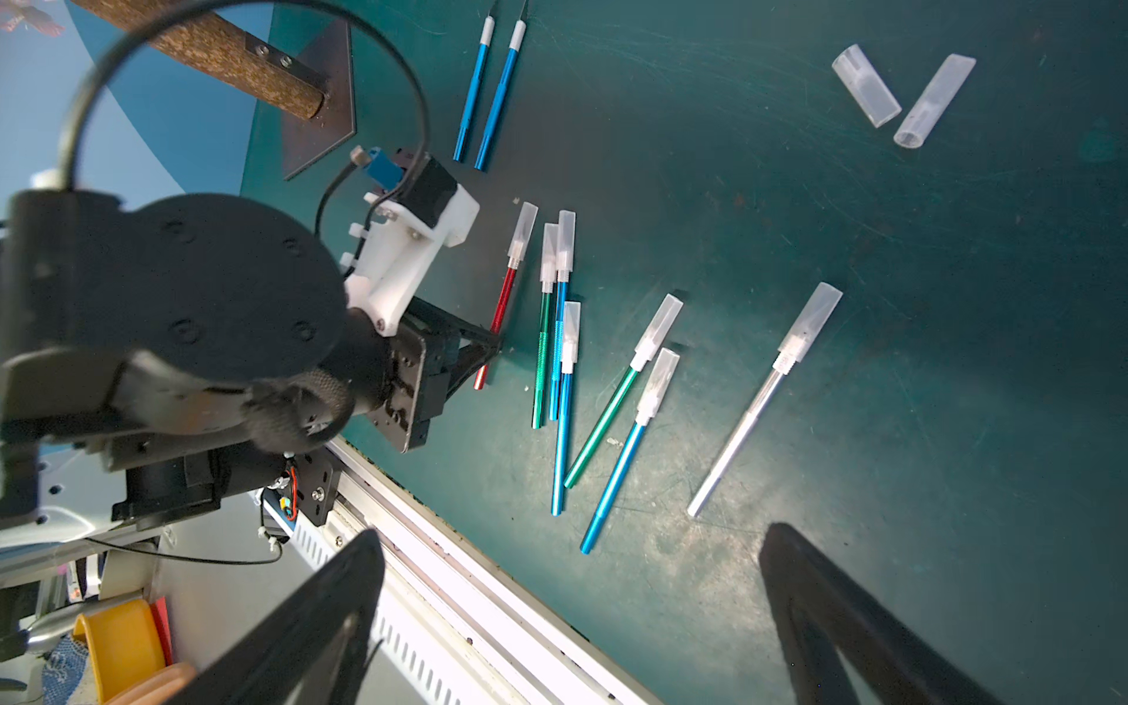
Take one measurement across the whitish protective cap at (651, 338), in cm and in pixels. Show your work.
Real size ≈ 4.9 cm
Endpoints: (634, 368), (676, 298)
Size in pixels = √((676 − 634)² + (368 − 298)²) = 82 px
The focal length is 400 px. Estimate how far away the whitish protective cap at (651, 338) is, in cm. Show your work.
Depth = focal length × real size / size in pixels = 400 × 4.9 / 82 = 23.9 cm
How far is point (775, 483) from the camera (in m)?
0.22
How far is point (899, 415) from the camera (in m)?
0.20
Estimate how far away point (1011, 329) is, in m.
0.18
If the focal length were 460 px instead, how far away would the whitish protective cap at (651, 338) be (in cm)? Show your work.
Depth = focal length × real size / size in pixels = 460 × 4.9 / 82 = 27.5 cm
